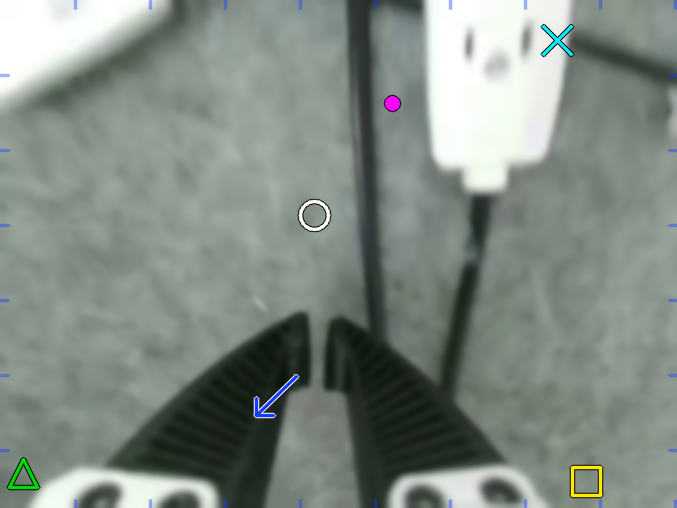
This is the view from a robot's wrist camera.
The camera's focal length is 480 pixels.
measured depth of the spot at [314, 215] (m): 0.135
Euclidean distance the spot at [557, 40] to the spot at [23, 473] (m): 0.187
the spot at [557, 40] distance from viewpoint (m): 0.108
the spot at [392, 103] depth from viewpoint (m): 0.130
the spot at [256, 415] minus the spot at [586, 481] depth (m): -0.084
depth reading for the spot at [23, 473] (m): 0.142
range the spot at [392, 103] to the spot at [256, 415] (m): 0.087
